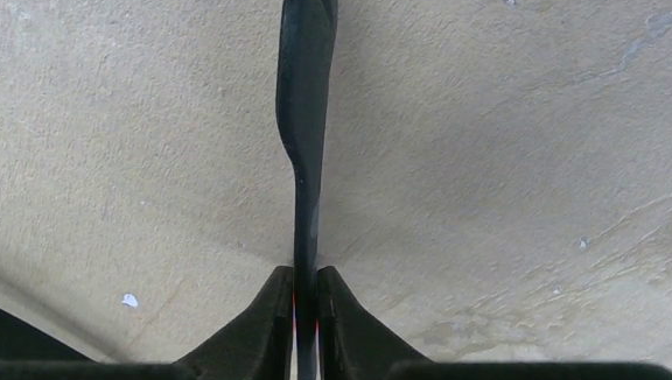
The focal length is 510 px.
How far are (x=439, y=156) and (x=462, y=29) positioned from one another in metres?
0.033

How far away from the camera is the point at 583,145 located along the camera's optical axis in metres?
0.137

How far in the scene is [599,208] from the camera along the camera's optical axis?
149mm

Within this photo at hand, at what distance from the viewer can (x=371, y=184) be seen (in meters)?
0.141

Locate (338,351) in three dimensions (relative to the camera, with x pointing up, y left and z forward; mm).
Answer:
(-27, 0, 84)

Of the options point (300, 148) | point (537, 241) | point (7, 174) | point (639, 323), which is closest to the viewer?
point (300, 148)

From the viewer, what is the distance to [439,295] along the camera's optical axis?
0.165 meters

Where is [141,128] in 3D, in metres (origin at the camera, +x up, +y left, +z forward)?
(0.016, 0.050, 0.128)

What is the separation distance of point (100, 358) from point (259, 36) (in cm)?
13.1

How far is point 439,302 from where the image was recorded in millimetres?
166

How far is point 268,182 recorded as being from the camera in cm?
13.9

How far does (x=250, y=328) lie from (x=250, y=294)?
0.068m

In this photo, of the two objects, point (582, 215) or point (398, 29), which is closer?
point (398, 29)

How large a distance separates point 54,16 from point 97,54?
1.2 cm

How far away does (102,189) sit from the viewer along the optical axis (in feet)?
0.448

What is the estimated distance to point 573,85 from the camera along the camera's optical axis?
0.128 m

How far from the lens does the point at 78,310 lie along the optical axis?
6.33 inches

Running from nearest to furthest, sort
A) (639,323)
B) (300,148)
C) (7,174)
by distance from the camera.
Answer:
(300,148) < (7,174) < (639,323)

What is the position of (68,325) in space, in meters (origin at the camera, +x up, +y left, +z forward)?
(-0.046, 0.092, 0.164)

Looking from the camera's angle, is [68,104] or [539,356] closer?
[68,104]

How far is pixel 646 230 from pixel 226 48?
0.132 metres

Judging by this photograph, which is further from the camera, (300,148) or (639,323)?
(639,323)

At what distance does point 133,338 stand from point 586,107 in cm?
15.7
